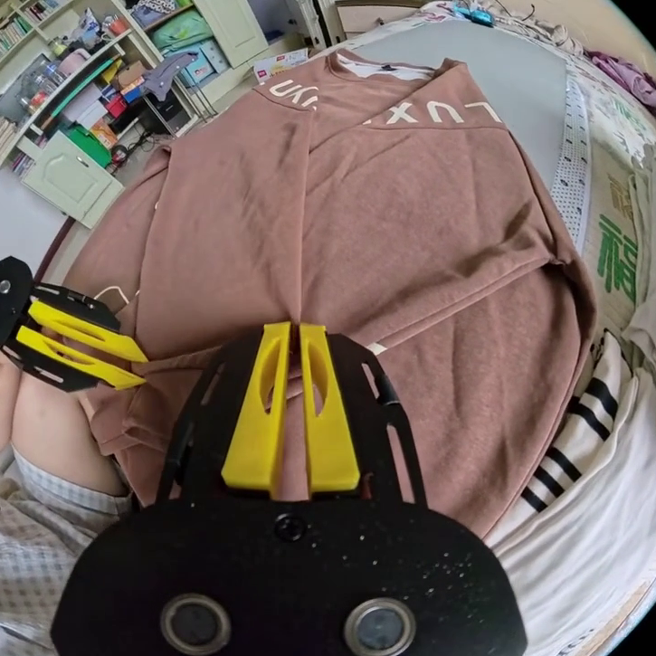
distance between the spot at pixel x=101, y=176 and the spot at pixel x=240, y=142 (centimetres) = 216.3
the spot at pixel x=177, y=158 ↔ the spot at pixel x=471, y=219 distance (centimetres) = 42.1
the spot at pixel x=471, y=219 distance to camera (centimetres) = 20.7
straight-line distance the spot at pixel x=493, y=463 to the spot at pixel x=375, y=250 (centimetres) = 20.0
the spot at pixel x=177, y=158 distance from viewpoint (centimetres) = 30.8
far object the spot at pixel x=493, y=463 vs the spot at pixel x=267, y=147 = spot at pixel x=267, y=147
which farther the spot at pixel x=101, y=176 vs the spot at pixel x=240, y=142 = spot at pixel x=101, y=176
